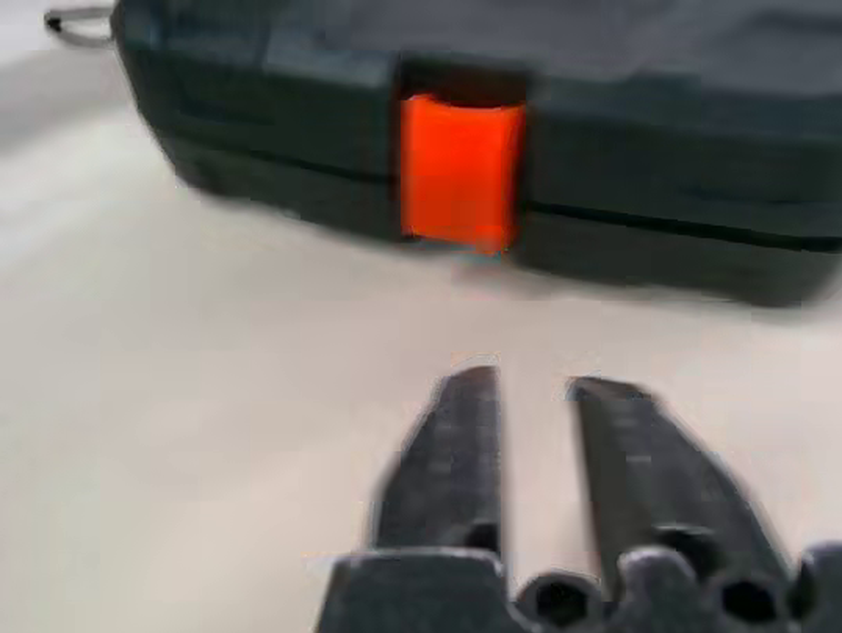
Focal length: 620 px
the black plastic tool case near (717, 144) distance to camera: 14.7 cm.
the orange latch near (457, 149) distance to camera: 15.6 cm.
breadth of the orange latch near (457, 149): 3.0 cm.
